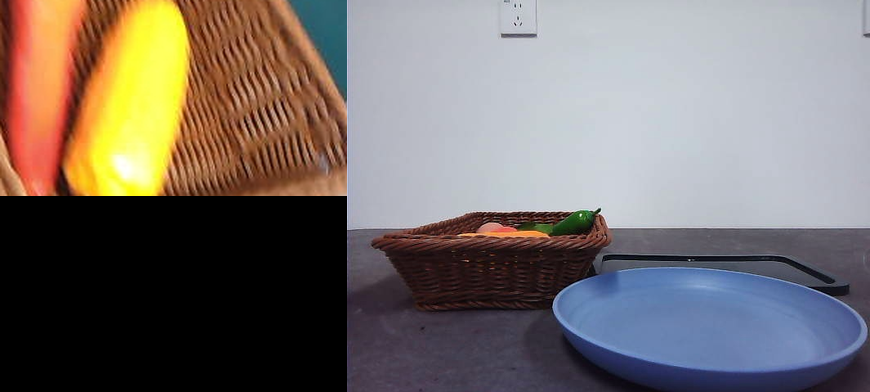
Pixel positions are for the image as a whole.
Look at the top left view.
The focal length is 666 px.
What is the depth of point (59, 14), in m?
0.328
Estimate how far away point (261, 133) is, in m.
0.375
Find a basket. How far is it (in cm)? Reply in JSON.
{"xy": [284, 121], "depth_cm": 36.8}
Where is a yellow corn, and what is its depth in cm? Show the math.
Position in the image: (127, 105)
Opposite edges: (84, 90), (182, 121)
Size in pixels = √((182 - 84)² + (121 - 90)²) = 103 px
True size ≈ 5.0 cm
Distance from the camera = focal length × true size / size in pixels = 666 × 5.0 / 103 = 32.3 cm
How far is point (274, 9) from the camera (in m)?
0.375
